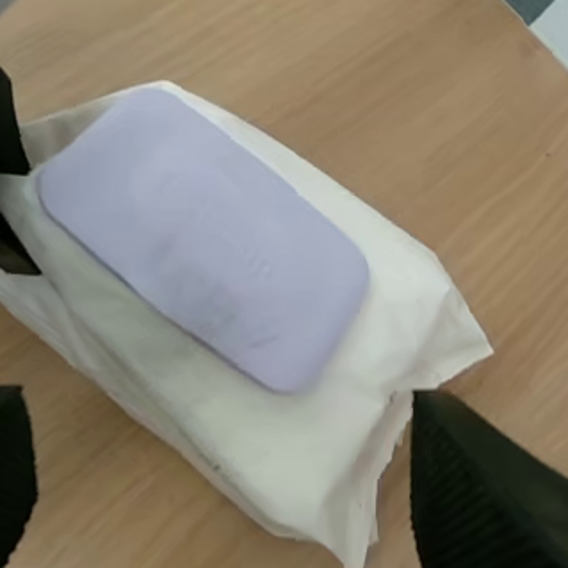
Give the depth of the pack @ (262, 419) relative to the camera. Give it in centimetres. 23.1 cm
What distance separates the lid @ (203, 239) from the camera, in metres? 0.237 m
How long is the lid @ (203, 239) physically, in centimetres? 11.4 cm
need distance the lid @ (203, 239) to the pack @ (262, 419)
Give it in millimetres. 64 mm
